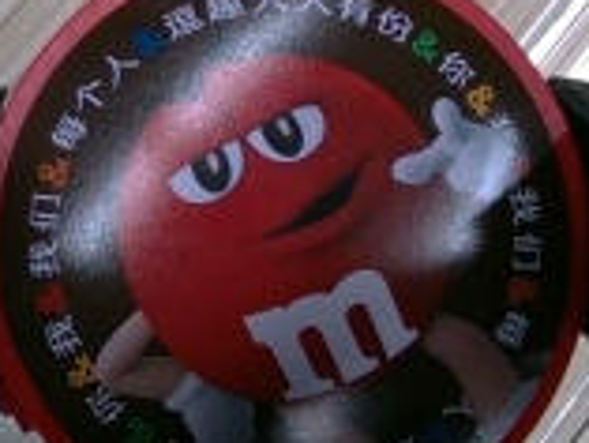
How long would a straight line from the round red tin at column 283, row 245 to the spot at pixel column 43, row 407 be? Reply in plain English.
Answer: Best guess: 2.8 cm.
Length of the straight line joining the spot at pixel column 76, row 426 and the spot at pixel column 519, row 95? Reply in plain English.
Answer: roughly 5.5 cm
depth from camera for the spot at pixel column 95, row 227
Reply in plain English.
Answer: That's 8.0 cm.
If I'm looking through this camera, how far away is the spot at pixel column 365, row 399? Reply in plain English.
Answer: Maybe 8.3 cm.
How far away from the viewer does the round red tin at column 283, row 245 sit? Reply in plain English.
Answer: Looks like 8.1 cm.
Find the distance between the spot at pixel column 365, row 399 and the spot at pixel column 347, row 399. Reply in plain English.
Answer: Approximately 0.2 cm.
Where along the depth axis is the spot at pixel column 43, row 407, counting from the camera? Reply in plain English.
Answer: Roughly 8.0 cm from the viewpoint.
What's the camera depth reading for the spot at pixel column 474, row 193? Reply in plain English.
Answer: About 8.4 cm from the camera.
